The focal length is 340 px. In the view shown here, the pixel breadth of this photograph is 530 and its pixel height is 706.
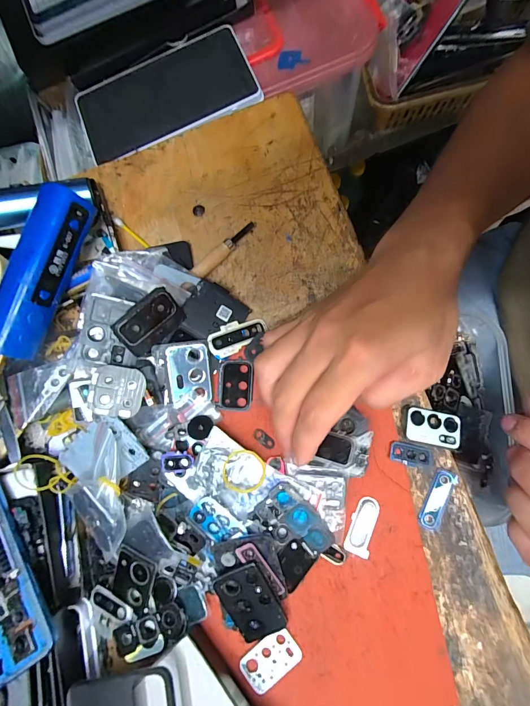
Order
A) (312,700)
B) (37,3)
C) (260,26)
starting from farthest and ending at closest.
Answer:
1. (260,26)
2. (37,3)
3. (312,700)

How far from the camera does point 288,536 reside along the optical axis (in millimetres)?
220

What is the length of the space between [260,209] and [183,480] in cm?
22.3

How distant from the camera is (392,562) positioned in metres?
0.224

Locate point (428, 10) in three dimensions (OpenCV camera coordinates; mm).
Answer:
(200, -420, 417)

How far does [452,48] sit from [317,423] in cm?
50.2

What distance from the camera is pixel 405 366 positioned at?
194 mm

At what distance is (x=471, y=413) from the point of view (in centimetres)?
29.0

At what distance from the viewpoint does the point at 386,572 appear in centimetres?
22.4

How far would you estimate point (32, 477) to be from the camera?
0.240m

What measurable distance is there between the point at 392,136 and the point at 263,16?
0.731 feet

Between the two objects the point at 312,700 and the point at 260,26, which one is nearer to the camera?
the point at 312,700

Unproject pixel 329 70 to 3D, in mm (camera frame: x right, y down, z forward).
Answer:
(64, -281, 337)

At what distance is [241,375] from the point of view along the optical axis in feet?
0.852

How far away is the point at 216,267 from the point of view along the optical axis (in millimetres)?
282

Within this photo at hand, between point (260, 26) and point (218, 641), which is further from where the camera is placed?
point (260, 26)

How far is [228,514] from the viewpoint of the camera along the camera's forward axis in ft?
0.736

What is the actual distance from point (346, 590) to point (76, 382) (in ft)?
0.743

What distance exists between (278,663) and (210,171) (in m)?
0.374

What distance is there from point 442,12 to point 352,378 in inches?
19.34

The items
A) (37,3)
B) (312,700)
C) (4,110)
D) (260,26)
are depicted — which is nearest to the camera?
(312,700)

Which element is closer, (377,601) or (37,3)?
(377,601)

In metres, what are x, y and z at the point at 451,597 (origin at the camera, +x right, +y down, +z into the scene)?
(0.122, 0.160, 0.222)
